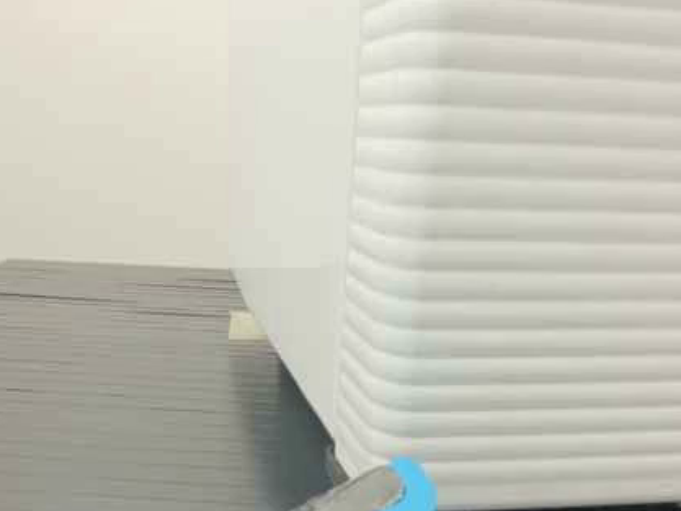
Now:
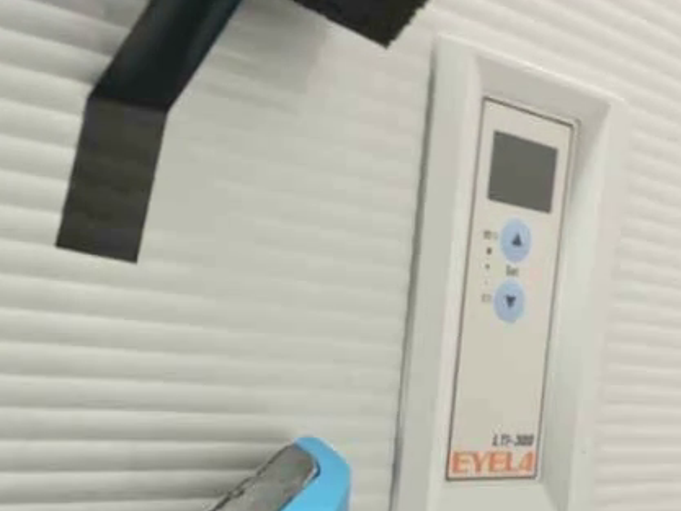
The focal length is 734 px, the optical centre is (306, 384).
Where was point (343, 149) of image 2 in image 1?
out of view
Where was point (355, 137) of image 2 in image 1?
out of view
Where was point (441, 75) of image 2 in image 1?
out of view
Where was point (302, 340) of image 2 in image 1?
out of view
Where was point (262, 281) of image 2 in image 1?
out of view
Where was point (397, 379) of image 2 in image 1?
out of view
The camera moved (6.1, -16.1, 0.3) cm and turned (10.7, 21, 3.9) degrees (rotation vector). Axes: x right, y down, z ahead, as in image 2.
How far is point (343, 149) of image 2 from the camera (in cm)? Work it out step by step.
Match in image 1: out of view, so can't triangulate
Depth by eye ≈ 12.3 cm
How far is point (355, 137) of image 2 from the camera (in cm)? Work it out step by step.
Match in image 1: out of view, so can't triangulate
Depth by eye ≈ 12.4 cm
